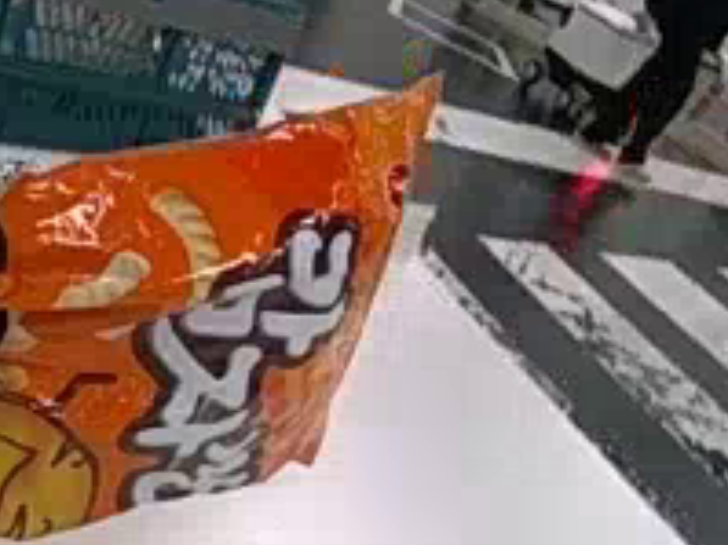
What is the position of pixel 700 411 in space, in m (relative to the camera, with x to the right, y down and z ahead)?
(1.036, 0.437, 2.642)

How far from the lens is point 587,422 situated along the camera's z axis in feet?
7.37

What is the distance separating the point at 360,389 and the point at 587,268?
291.6 cm

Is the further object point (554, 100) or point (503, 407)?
point (554, 100)

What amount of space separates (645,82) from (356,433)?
5.21m

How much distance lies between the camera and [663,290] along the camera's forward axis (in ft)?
11.37

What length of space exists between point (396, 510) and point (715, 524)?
194.8cm

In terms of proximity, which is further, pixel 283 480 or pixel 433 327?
pixel 433 327

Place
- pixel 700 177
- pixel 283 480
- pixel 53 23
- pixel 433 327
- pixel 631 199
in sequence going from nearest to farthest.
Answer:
pixel 283 480 → pixel 53 23 → pixel 433 327 → pixel 631 199 → pixel 700 177

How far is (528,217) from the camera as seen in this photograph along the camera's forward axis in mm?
3492

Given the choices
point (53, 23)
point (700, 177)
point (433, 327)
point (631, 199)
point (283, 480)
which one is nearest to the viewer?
point (283, 480)

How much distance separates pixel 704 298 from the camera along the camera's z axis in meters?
3.62

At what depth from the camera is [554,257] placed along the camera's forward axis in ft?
10.57

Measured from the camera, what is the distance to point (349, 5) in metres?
5.75

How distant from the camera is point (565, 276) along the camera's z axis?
10.161 ft

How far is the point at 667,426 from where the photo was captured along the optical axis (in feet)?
8.05

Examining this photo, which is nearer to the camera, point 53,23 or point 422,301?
point 53,23

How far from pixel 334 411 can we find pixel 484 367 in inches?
6.45

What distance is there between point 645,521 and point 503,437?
0.10m

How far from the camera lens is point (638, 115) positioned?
208.34 inches

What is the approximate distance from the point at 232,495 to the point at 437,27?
6.59 m

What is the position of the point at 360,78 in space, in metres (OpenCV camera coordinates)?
(-0.035, -1.012, 4.190)

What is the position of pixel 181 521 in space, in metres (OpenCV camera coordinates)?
(-0.084, 0.113, 0.352)
